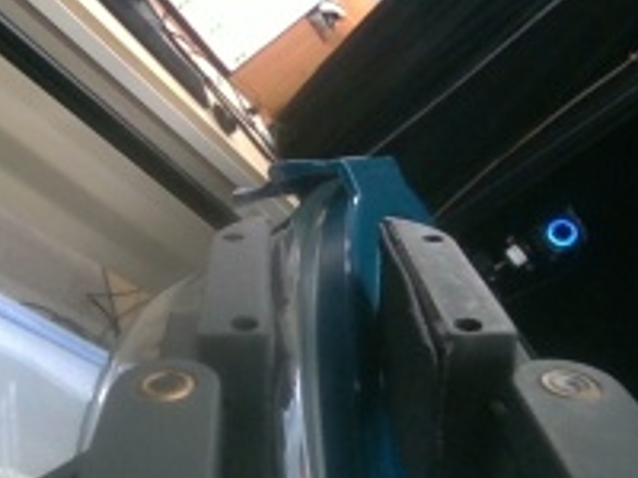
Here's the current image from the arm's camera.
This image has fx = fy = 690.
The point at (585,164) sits 1.4 m from the camera.
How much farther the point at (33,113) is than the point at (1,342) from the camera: 1.2 m.
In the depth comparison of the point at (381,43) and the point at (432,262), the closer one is the point at (432,262).
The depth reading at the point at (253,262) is 0.1 m.
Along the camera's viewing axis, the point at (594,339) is 1.3 m out.
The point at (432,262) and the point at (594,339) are 1.3 m apart.
